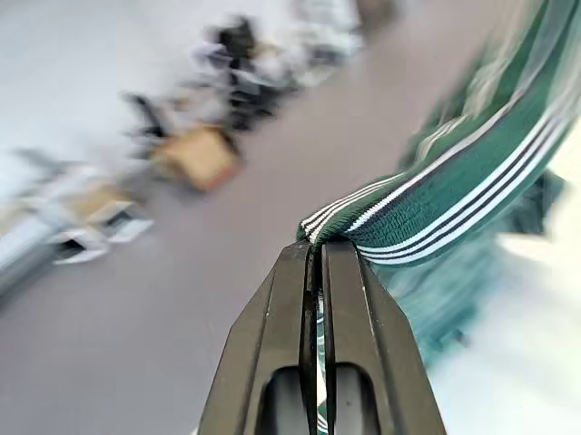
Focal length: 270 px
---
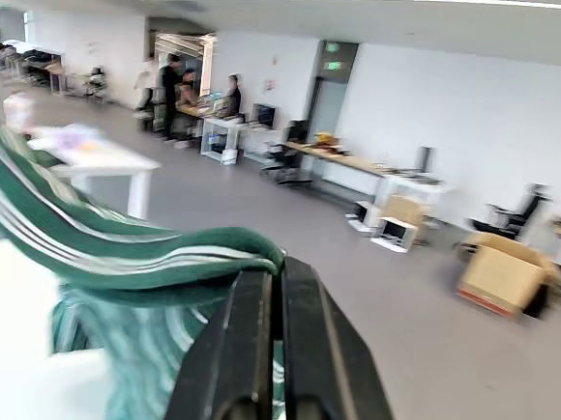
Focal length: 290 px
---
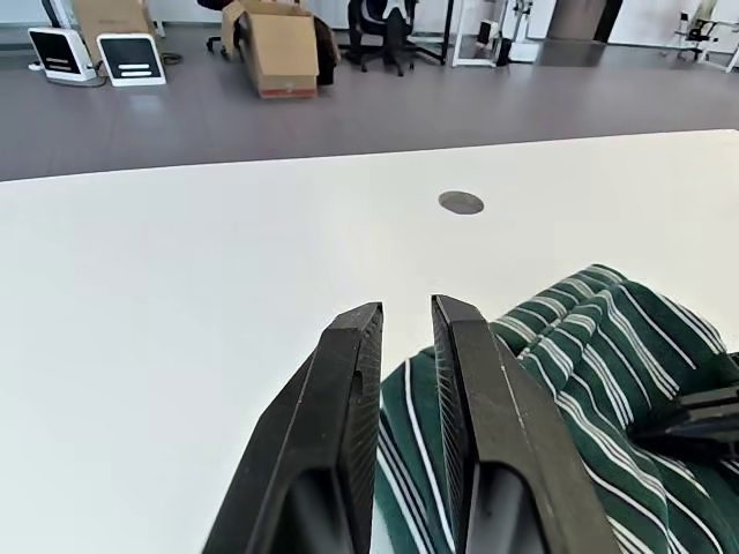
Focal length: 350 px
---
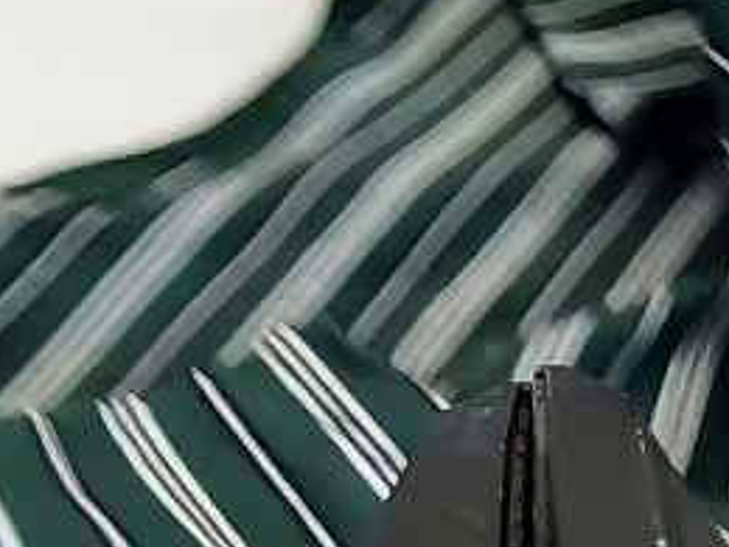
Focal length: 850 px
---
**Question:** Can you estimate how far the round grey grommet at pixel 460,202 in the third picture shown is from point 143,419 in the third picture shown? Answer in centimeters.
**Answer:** 35.9

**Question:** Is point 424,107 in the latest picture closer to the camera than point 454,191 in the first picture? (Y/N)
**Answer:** N.

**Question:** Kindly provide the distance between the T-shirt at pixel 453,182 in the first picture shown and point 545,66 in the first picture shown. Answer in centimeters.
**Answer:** 8.4

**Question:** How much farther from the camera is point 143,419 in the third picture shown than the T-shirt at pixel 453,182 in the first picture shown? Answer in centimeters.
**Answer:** 9.1

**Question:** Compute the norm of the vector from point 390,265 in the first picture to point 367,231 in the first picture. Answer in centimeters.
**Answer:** 2.6

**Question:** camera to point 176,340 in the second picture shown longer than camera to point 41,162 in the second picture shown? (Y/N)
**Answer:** N.

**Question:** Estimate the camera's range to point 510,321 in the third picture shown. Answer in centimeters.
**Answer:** 21.7

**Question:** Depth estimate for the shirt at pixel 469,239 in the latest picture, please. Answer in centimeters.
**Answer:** 23.9

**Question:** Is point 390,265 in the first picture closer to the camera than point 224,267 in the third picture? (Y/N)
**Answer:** Y.

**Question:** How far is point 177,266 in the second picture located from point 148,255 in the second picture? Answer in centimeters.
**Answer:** 1.9

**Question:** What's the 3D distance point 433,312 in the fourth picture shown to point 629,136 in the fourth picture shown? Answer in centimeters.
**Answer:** 8.9

